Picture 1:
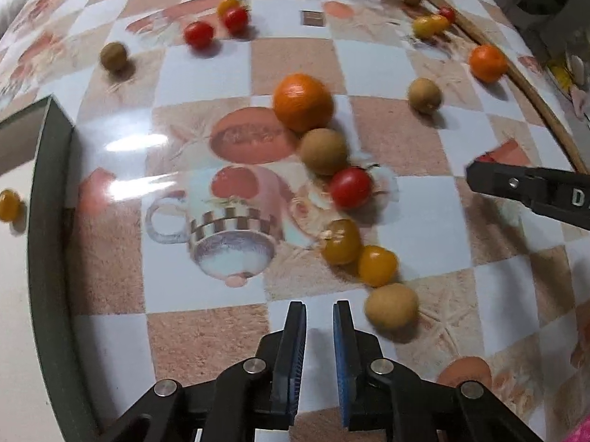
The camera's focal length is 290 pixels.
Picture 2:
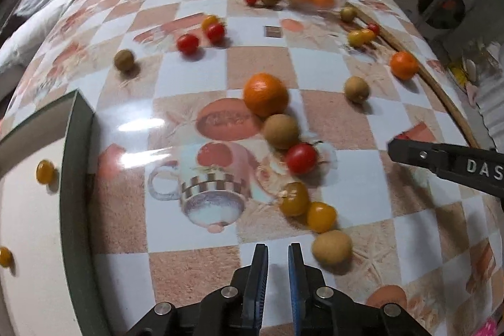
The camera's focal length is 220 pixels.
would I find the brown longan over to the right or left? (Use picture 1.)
Right.
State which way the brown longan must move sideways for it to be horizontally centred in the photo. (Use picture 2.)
Left.
